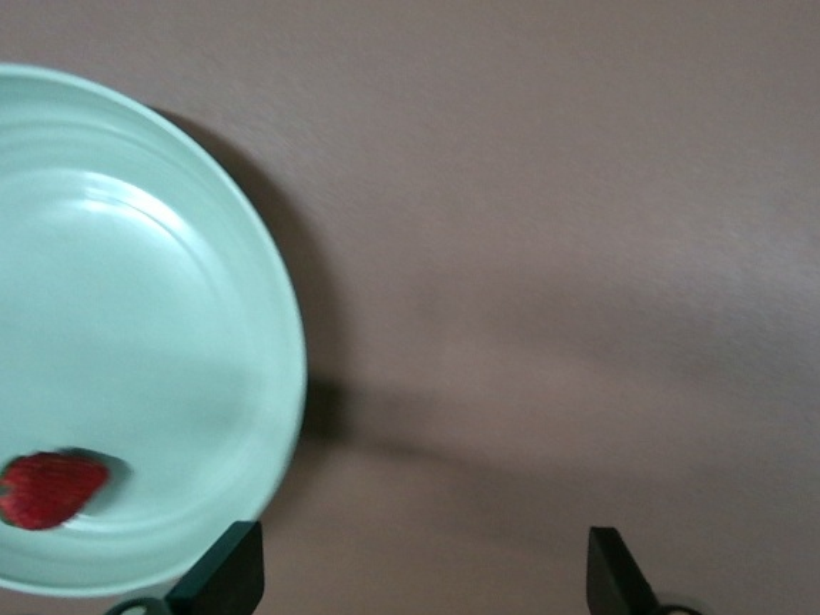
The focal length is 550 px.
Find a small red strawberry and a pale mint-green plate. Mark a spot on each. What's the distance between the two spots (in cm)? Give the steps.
Small red strawberry: pixel (46, 485), depth: about 21.4 cm
Pale mint-green plate: pixel (153, 336), depth: about 22.1 cm
Offset in the image plane: about 7.0 cm
Depth offset = 22.1 - 21.4 = 0.7 cm
Straight-line distance = sqrt(offset in the image plane^2 + depth offset^2) = sqrt(7.0^2 + 0.7^2) = 7.0 cm
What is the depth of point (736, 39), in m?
0.204
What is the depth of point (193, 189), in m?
0.204
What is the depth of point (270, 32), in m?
0.205
